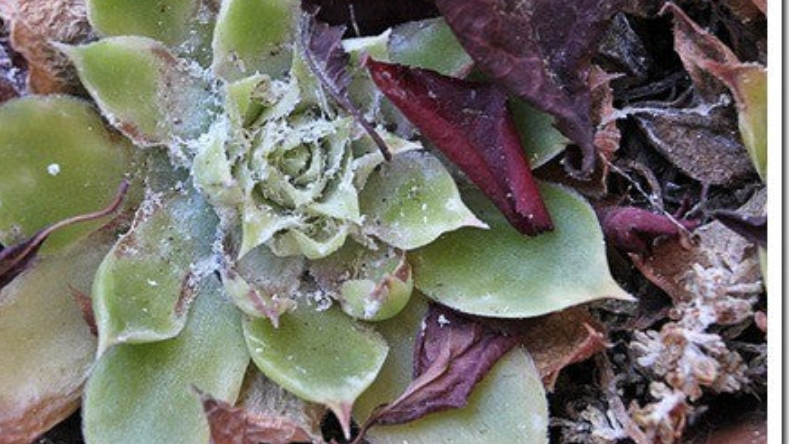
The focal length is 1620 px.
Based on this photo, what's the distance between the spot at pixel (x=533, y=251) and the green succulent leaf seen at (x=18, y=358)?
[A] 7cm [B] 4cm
[A] 7cm

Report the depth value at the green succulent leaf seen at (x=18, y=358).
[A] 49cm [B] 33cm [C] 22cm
[C] 22cm

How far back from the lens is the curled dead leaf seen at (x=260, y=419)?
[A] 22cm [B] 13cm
[A] 22cm

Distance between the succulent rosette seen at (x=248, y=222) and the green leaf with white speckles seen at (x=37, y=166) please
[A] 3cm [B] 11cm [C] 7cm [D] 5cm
[A] 3cm

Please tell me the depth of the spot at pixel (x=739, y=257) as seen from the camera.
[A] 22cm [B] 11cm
[A] 22cm

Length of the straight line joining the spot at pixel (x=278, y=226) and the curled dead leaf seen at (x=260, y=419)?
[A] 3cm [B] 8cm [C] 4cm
[A] 3cm

